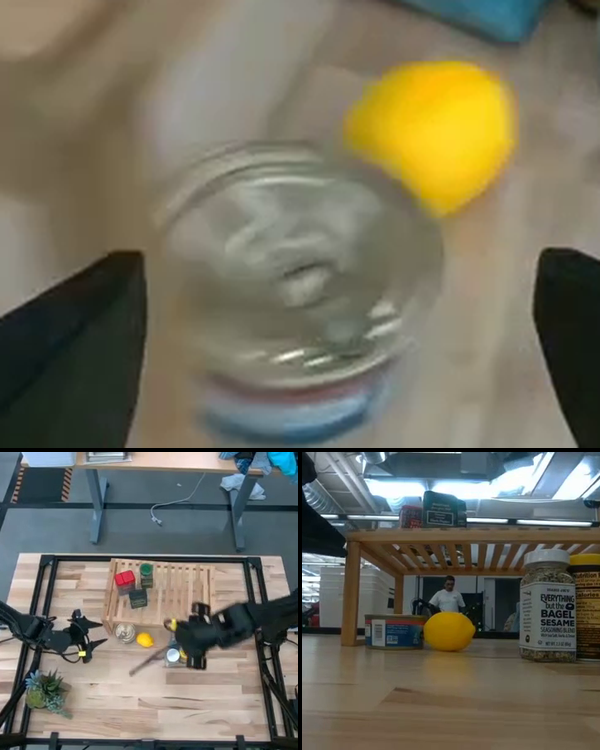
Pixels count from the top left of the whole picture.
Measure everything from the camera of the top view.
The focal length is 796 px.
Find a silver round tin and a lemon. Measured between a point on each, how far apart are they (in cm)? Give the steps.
Silver round tin: at (294, 285), depth ≈ 22.4 cm
Lemon: at (434, 131), depth ≈ 26.2 cm
Difference across the image ≈ 6.6 cm
Depth difference = 26.2 - 22.4 = 3.8 cm
Distance = √(difference across the image² + depth difference²) = √(6.6² + 3.8²) = 7.6 cm
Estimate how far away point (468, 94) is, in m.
0.271
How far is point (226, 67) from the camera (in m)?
0.360
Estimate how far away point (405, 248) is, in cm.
23.3
